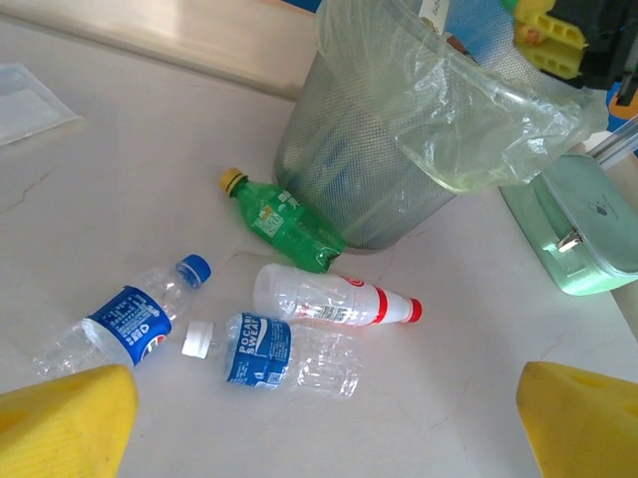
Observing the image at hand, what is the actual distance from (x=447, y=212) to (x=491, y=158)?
0.330 m

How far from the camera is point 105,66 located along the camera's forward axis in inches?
20.10

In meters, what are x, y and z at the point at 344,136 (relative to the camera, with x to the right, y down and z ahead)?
(0.024, -0.099, 0.381)

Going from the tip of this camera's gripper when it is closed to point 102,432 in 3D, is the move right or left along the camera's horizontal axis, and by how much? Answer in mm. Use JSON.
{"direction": "left", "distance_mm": 47}

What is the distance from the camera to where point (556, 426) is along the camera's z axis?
0.079 metres

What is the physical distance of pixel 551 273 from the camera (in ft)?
2.171

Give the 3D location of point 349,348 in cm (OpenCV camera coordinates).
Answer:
(2.9, 10.7, 38.1)

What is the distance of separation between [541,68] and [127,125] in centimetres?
44.9

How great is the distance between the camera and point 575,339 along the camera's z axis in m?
0.606

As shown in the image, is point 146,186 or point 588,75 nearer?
point 588,75

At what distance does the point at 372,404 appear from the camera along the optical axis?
1.355 feet

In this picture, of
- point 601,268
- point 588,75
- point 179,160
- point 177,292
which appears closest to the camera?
point 588,75

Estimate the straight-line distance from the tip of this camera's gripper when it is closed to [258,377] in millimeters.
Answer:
260

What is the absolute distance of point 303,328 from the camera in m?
0.368

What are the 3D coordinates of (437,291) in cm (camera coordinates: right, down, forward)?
(16.2, 7.3, 54.0)

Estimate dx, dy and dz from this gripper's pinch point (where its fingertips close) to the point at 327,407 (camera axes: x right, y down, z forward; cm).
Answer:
(0.6, 13.5, 29.8)

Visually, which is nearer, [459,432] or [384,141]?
[384,141]

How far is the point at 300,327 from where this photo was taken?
36.9 centimetres

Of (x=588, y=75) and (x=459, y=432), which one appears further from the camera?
(x=459, y=432)

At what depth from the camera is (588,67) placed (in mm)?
307

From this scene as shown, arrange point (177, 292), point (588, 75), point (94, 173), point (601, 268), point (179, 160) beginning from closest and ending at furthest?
point (588, 75) < point (177, 292) < point (94, 173) < point (179, 160) < point (601, 268)

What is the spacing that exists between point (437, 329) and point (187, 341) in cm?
31.6

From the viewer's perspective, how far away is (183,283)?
38.0 centimetres

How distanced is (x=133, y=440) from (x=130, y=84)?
42.9cm

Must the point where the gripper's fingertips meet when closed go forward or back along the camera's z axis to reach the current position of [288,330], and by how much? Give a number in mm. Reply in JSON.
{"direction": "forward", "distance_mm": 262}

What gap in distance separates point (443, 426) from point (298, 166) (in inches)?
13.19

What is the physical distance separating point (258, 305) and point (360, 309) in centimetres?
10.8
